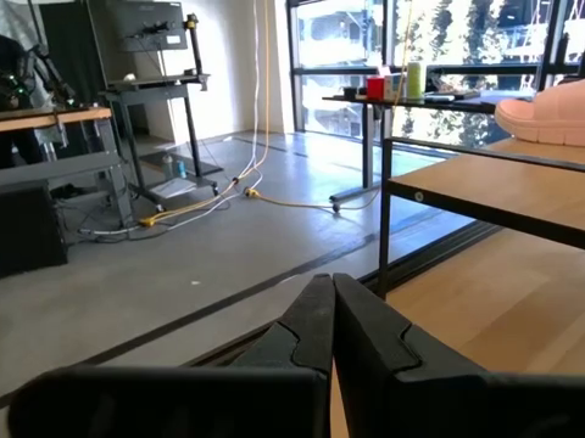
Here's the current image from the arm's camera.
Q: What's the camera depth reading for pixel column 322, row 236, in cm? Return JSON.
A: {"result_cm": 228}
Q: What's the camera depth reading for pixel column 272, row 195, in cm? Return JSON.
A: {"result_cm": 290}
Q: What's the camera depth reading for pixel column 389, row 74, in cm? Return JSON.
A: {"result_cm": 223}
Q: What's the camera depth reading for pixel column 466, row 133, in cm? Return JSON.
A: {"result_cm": 292}
